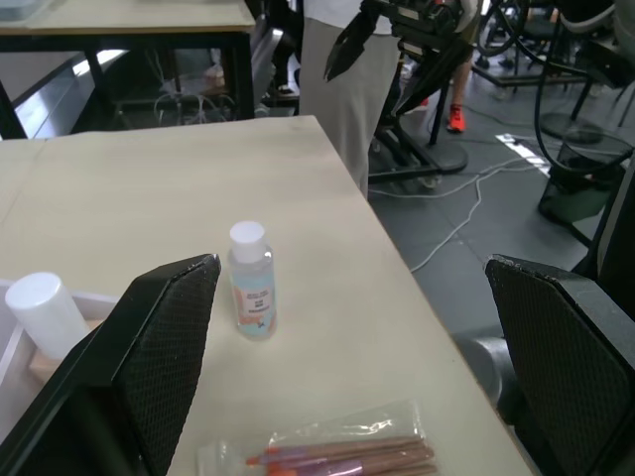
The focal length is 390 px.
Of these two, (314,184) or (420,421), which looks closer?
(420,421)

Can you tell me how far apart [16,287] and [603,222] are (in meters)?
0.42

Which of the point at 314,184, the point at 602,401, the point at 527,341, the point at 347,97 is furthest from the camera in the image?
the point at 347,97

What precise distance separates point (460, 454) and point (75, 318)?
24.9cm

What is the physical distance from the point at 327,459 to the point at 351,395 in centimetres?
5.0

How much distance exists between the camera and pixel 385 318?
0.34 meters

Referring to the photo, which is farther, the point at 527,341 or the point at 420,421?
the point at 420,421

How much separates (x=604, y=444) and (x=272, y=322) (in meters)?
0.27

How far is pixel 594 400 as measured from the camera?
0.06 meters

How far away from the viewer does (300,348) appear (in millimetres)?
314

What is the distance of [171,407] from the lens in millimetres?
71

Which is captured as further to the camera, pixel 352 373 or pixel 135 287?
pixel 352 373

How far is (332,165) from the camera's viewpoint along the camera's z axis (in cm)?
54.1

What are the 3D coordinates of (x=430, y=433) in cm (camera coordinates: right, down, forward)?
(7.7, 13.4, 26.3)

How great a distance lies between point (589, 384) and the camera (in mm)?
64

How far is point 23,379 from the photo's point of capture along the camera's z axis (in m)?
0.20

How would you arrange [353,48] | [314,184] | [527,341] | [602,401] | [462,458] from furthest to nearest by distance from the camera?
[314,184] > [353,48] > [462,458] > [527,341] > [602,401]

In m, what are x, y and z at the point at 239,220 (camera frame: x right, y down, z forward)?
(-0.087, -0.017, 0.438)

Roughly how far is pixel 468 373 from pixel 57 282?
11.07 inches

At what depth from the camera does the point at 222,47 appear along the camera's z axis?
102.8 cm

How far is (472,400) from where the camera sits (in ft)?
0.93

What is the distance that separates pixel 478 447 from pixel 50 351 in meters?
0.26

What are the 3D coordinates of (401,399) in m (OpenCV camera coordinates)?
(0.061, 0.118, 0.282)
